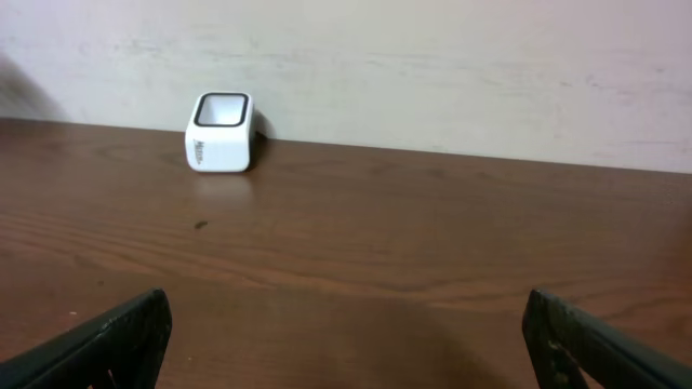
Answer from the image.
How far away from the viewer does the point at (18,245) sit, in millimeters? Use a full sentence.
The distance from the camera to the point at (18,245) is 360 millimeters.

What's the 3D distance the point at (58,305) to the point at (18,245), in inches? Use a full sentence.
The direct distance between the point at (58,305) and the point at (18,245) works out to 4.7 inches.

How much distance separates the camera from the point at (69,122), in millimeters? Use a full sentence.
In this image, the depth of the point at (69,122) is roughly 661 millimeters.

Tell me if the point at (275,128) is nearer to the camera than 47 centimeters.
no

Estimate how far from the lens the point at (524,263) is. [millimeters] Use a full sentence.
The distance between the lens and the point at (524,263) is 371 millimeters.

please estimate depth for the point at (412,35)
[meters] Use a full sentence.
Measured from the camera, the point at (412,35) is 0.528 meters away.

